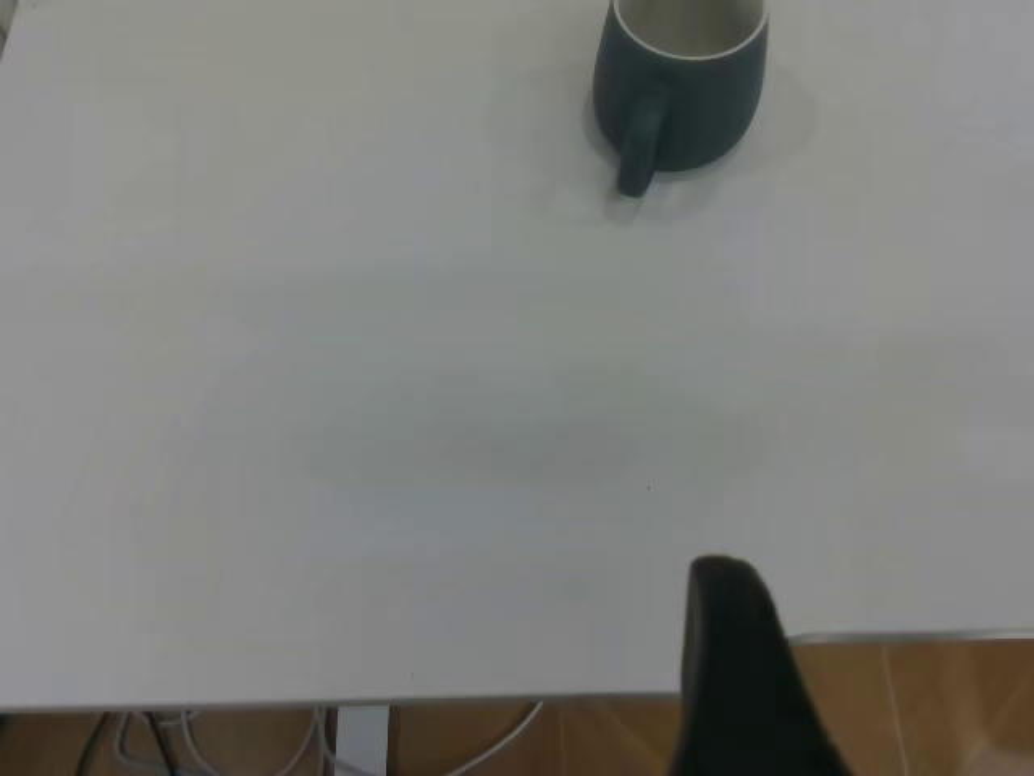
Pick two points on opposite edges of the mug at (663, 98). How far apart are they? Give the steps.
Physical span ≈ 8.5 cm
Edges: (593, 98), (758, 98)
Apparent span = 758 - 593 = 165 px
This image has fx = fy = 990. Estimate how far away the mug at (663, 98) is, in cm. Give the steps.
Distance from the camera = focal length * physical span / apparent span = 990 * 8.5 / 165 = 51.0 cm
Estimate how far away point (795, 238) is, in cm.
50.5
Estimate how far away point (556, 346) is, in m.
0.477
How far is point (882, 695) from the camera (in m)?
1.156
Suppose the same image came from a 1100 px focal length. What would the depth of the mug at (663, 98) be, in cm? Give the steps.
Distance from the camera = focal length * physical span / apparent span = 1100 * 8.5 / 165 = 56.7 cm
